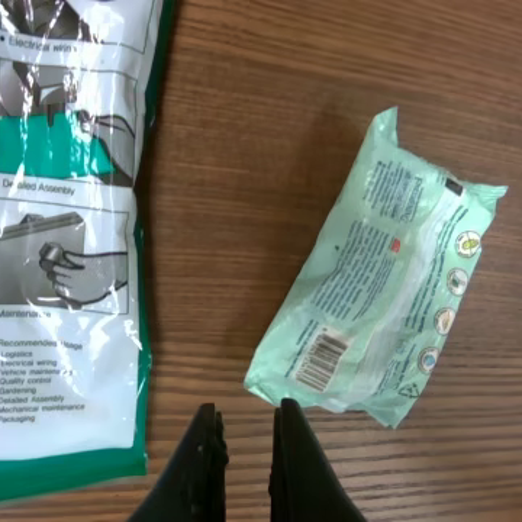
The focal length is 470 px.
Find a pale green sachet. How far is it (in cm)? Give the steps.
Pixel: (351, 347)
Edges: (321, 406), (441, 168)
Apparent span = √((441 - 321)² + (406 - 168)²) = 267 px
Real span ≈ 11.5 cm
Distance = focal length × real span / apparent span = 470 × 11.5 / 267 = 20.2 cm
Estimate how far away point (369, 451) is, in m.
0.242
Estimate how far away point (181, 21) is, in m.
0.181
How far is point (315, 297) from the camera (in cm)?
19.3
